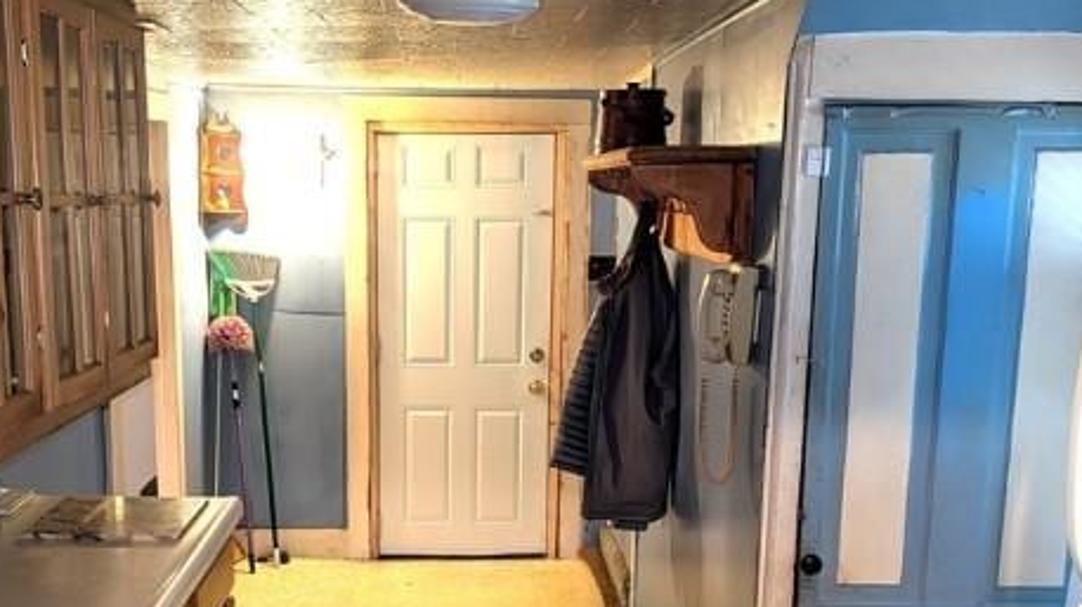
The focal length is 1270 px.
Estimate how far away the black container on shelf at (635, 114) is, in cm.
362.1
